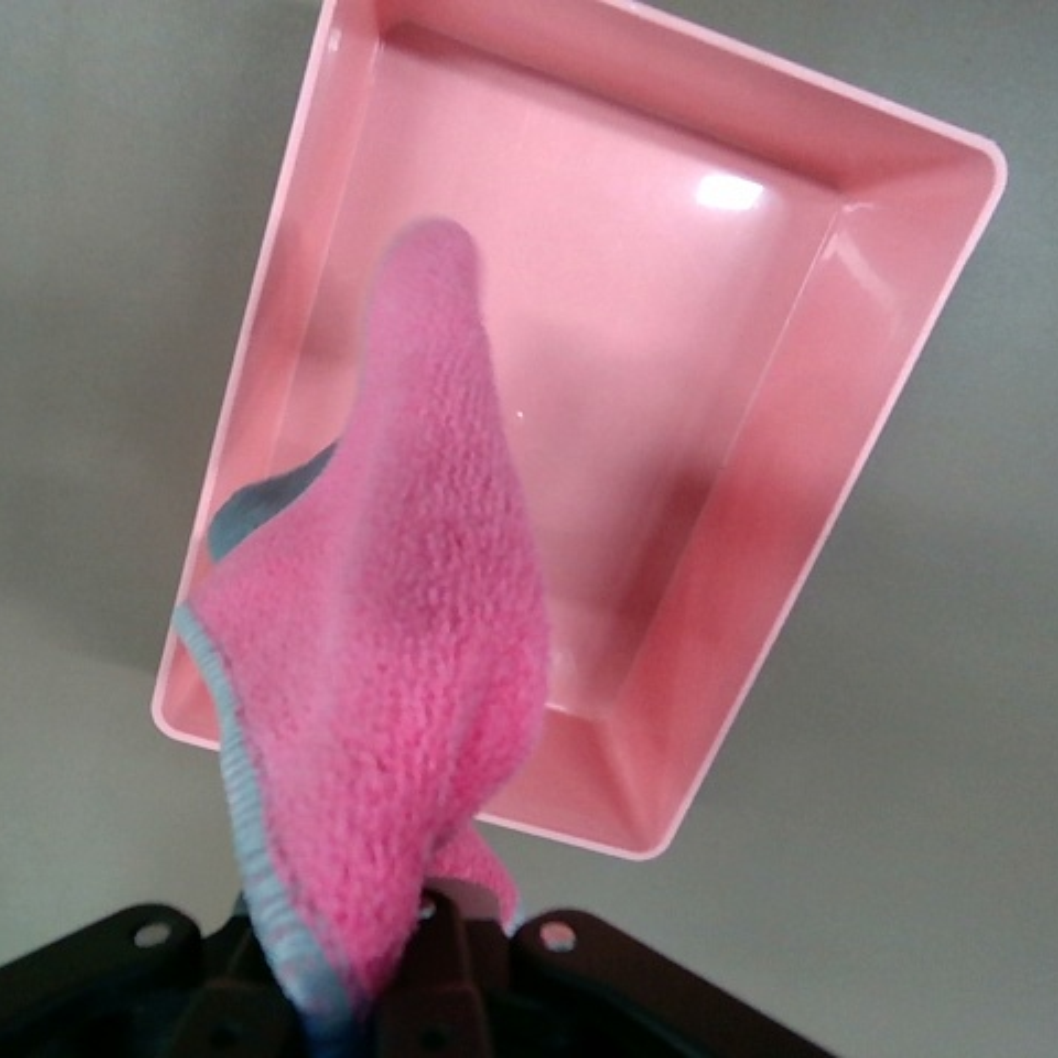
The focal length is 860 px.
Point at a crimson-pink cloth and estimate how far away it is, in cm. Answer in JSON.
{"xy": [364, 638], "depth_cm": 14.0}
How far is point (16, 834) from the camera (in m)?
0.506
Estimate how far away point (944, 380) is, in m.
0.417
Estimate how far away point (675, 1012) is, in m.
0.094
